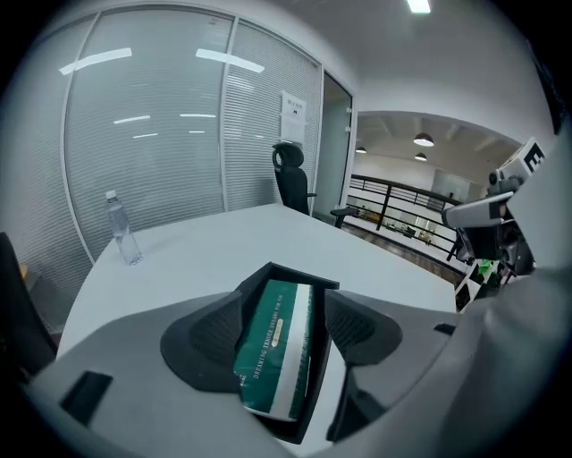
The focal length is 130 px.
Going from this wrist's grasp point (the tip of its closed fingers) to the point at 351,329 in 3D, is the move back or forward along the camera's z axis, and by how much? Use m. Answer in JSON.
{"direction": "back", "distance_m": 0.050}

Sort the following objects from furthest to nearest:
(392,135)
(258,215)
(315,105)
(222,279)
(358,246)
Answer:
(392,135)
(315,105)
(258,215)
(358,246)
(222,279)

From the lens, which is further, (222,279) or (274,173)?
(274,173)

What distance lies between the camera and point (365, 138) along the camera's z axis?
7.847 ft

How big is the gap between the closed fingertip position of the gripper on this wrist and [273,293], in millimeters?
79

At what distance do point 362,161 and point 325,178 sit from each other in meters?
1.36

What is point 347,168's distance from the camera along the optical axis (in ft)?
6.80

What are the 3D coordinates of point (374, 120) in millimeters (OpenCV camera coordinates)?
(1762, -2115, 1932)

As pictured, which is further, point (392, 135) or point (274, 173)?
point (392, 135)

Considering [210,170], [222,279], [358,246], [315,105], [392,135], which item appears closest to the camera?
[222,279]

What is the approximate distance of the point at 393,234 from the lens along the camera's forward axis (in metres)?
2.08

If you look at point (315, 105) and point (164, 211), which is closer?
point (164, 211)

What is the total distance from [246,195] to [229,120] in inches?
23.16

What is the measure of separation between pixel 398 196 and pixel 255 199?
2431 millimetres

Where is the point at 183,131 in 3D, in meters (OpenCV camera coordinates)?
(-0.623, -0.601, 0.612)

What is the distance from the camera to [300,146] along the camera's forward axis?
1258 mm

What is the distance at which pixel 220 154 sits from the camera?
2.695 ft

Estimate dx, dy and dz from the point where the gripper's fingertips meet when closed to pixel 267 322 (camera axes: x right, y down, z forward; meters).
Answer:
(-0.027, 0.057, 0.027)

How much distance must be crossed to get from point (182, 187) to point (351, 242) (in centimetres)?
101.1

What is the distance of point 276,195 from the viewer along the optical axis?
1.29 meters

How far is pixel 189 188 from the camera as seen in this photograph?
0.78 m

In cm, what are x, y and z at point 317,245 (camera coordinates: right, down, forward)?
(11.8, 6.2, 46.4)

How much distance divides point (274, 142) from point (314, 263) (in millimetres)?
1109

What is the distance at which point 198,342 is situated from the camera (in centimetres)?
4.7

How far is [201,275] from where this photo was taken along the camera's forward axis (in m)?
0.30

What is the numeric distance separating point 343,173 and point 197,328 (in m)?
2.53

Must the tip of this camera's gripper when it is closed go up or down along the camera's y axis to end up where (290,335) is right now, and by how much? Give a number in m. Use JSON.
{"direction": "down", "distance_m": 0.064}
